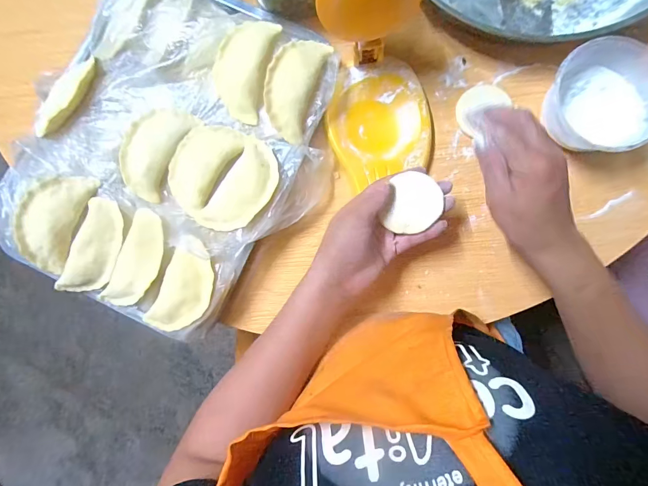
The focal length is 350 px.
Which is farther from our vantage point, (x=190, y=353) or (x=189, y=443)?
(x=190, y=353)

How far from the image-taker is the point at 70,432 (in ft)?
3.961

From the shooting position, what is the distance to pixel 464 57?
419 mm

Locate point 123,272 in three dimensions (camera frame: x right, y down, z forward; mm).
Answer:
(-220, 32, 384)

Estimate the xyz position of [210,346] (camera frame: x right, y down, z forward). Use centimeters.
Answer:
(-39.0, 35.7, 120.7)

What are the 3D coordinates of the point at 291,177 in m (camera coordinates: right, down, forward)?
(-0.035, -0.071, 0.378)

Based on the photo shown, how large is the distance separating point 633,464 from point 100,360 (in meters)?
1.416

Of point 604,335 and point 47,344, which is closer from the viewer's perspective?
point 604,335

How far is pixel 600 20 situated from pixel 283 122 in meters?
0.390

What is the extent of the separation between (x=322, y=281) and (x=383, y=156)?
17.5cm

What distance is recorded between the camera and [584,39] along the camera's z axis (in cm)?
36.4

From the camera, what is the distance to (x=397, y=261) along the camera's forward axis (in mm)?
417

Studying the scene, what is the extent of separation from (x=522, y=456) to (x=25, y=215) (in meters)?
0.562

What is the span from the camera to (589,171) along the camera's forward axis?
16.30 inches

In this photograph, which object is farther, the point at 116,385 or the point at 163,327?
the point at 116,385

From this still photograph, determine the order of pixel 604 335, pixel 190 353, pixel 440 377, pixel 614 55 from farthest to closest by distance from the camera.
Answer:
pixel 190 353 → pixel 614 55 → pixel 604 335 → pixel 440 377

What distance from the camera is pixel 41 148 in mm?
401

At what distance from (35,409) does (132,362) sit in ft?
1.192

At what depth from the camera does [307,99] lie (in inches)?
15.21

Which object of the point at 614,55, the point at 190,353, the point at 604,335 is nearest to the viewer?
the point at 604,335

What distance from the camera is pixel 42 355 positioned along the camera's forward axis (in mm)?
1206

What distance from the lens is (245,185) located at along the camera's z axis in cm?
38.0

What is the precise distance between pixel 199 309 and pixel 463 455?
28.5cm
